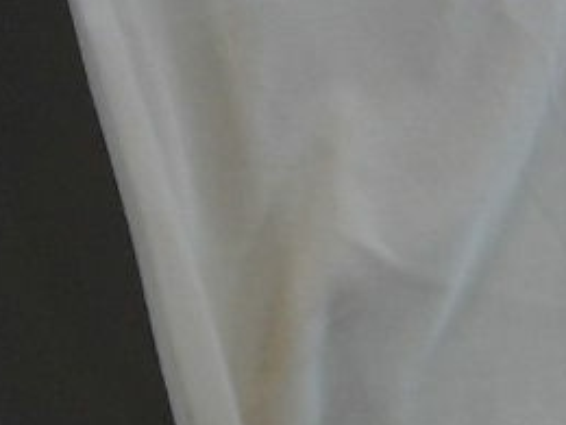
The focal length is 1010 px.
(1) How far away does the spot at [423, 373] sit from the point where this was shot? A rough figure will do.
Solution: The depth is 22 centimetres.
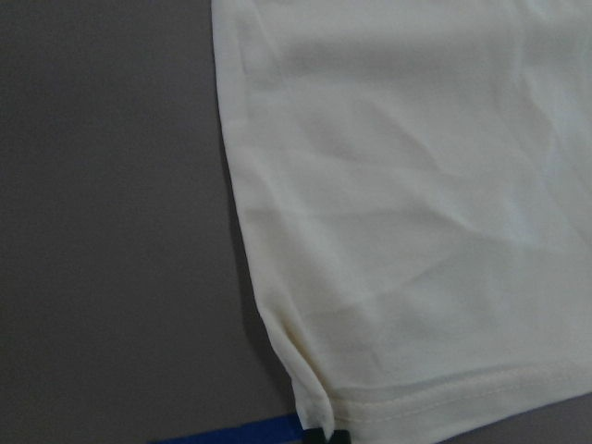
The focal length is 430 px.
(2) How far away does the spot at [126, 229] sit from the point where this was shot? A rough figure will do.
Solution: The depth is 14 centimetres.
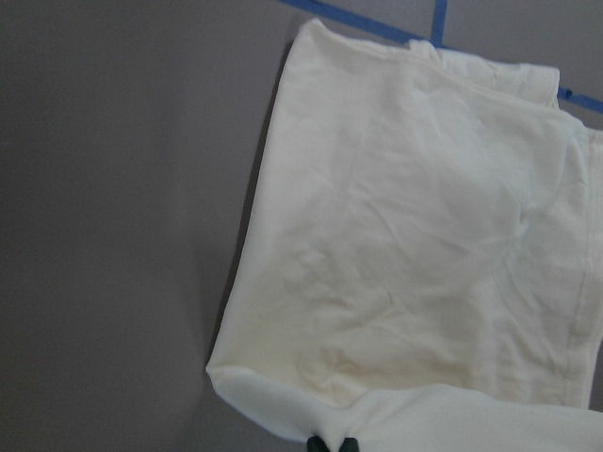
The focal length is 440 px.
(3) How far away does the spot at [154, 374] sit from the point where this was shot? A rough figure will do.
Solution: The depth is 27 centimetres.
